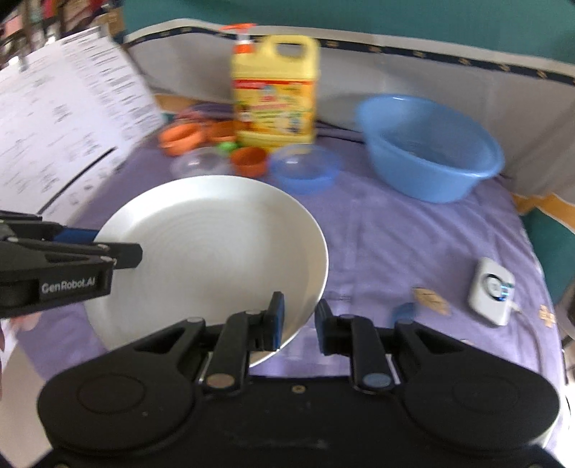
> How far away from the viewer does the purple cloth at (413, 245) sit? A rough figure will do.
32 cm
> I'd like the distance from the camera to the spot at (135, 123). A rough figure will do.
56 cm
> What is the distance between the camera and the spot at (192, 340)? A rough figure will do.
7 cm
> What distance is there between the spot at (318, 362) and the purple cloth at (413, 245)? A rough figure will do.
19 cm
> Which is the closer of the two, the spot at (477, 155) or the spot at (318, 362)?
The spot at (318, 362)
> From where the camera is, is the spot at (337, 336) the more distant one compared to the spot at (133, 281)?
No
